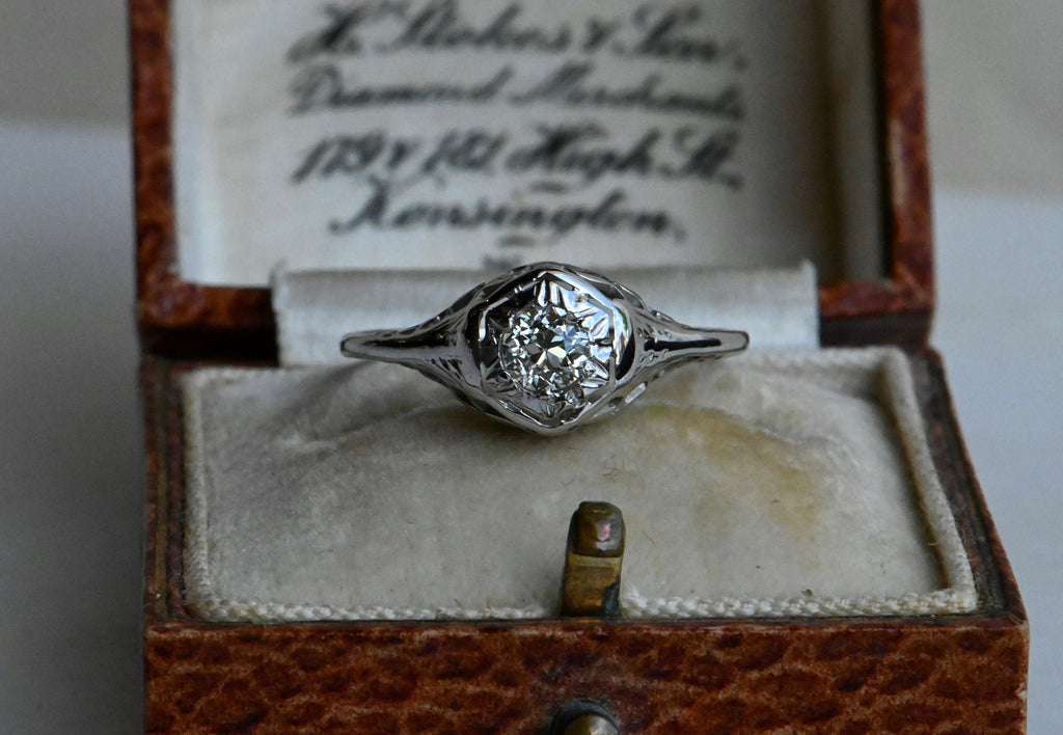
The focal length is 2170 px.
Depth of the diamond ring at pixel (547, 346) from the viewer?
roughly 0.10 m
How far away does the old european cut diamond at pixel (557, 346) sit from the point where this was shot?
roughly 0.10 m
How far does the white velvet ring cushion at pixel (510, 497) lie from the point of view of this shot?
roughly 0.10 m
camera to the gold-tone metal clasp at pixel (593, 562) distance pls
roughly 0.10 m
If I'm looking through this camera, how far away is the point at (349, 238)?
roughly 0.14 m
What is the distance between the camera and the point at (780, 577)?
roughly 0.10 m
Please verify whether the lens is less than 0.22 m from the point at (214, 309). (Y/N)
Y
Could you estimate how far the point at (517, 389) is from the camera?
roughly 0.10 m
